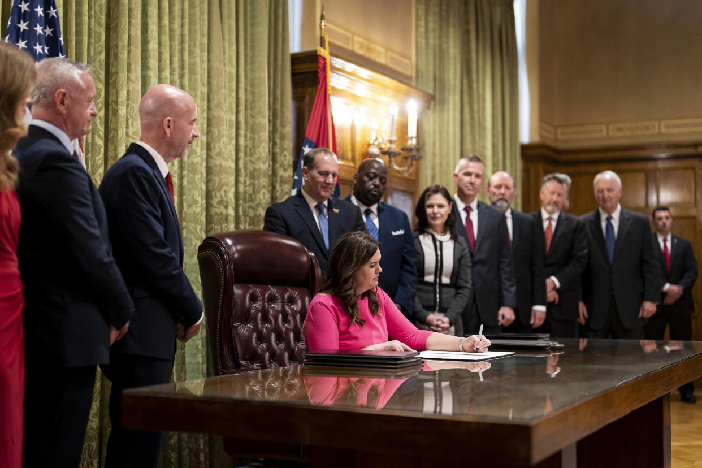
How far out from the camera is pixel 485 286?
4.45 metres

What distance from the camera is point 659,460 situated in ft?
8.95

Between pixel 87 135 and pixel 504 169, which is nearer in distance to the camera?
pixel 87 135

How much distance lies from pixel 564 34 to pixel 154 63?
6.71m

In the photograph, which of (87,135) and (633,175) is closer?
(87,135)

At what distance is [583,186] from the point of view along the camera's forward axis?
9.05 m

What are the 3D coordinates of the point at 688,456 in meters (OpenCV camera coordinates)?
(1.96, 1.29, 4.41)

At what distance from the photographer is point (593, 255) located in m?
5.46

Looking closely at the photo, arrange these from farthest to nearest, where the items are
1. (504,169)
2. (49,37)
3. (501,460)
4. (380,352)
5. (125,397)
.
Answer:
(504,169) → (49,37) → (380,352) → (125,397) → (501,460)

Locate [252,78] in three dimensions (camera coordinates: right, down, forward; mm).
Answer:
(-592, -937, 4578)

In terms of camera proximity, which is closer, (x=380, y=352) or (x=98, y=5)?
(x=380, y=352)

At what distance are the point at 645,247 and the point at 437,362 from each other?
145 inches

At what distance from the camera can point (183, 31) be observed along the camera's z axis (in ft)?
13.2

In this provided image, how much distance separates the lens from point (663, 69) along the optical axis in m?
8.72

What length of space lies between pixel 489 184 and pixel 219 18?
248 cm

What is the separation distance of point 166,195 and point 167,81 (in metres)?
1.57

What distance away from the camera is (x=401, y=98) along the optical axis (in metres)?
6.17

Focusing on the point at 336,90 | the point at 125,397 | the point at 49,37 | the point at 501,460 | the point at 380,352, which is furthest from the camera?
the point at 336,90

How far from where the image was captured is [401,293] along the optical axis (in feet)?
13.2

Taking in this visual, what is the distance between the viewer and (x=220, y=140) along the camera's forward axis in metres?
4.24

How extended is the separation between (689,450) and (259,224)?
294cm

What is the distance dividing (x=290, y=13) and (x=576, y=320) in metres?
2.99

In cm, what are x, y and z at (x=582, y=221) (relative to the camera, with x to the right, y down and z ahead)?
(165, -9, 541)
